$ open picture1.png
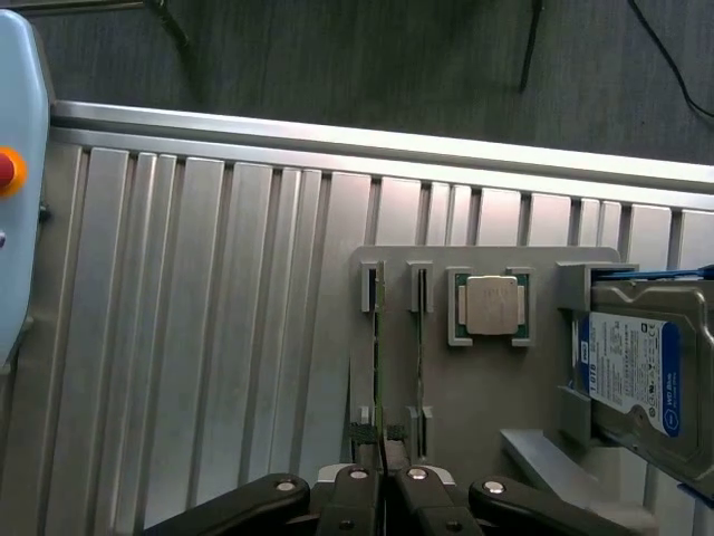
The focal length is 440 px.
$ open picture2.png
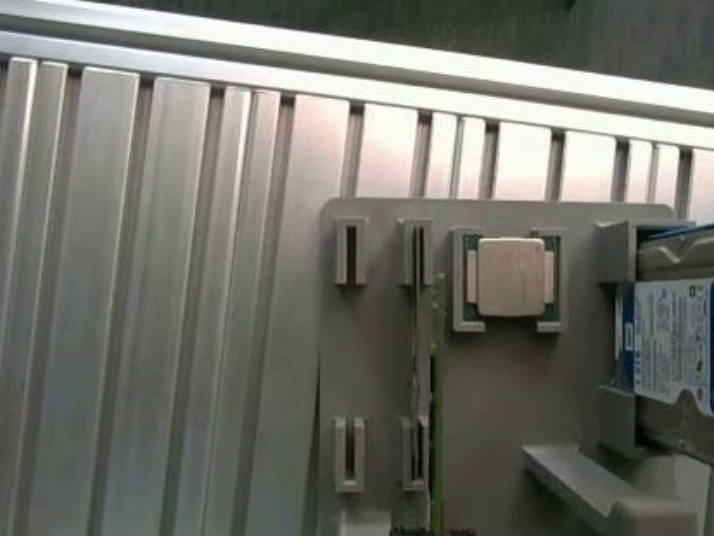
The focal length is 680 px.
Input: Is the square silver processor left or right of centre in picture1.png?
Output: right
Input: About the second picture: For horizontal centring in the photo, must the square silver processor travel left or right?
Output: left
